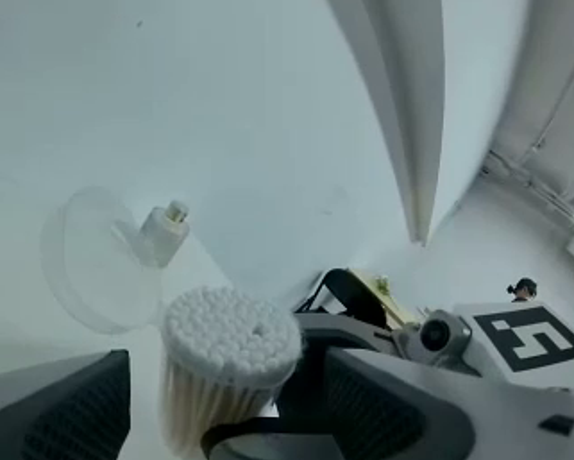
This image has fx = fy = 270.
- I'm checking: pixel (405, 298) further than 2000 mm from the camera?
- yes
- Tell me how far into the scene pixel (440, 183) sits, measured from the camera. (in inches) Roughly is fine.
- Around 63 in.
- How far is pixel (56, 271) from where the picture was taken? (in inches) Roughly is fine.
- Looks like 9 in.
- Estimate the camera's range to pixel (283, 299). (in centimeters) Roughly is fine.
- I'd estimate 141 cm.
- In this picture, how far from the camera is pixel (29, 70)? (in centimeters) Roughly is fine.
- It's about 20 cm away.
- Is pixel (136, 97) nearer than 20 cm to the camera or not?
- no
